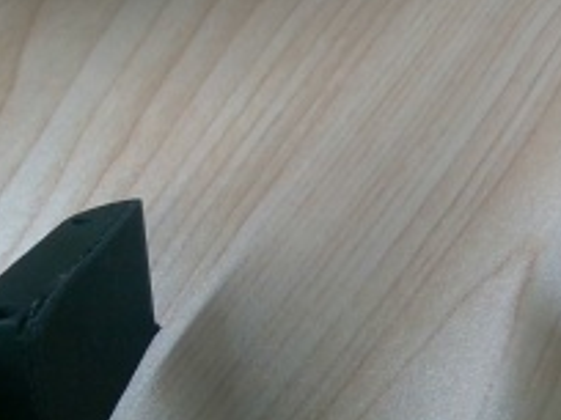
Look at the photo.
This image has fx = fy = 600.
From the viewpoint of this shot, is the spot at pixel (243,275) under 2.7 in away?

No.

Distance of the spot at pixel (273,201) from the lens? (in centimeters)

I'd say 12.1 cm.

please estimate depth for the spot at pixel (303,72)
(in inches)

Around 5.3 in.

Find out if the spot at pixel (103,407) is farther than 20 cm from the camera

No.

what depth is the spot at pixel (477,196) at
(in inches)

It's about 4.6 in away.

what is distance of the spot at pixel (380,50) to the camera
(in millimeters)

Estimated at 136 mm.

